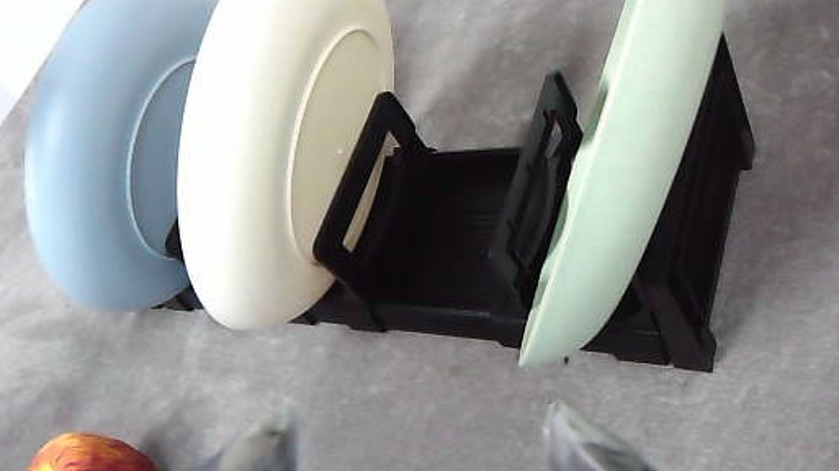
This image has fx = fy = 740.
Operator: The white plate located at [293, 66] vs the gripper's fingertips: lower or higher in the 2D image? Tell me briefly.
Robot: The white plate located at [293, 66] is higher in the 2D image.
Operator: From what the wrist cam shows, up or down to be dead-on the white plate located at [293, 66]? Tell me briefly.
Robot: Shift up, then it points at the white plate located at [293, 66].
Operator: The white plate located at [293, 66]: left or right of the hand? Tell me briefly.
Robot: The answer is left.
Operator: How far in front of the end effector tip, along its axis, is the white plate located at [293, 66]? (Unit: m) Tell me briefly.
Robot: 0.195 m from the fingertips.
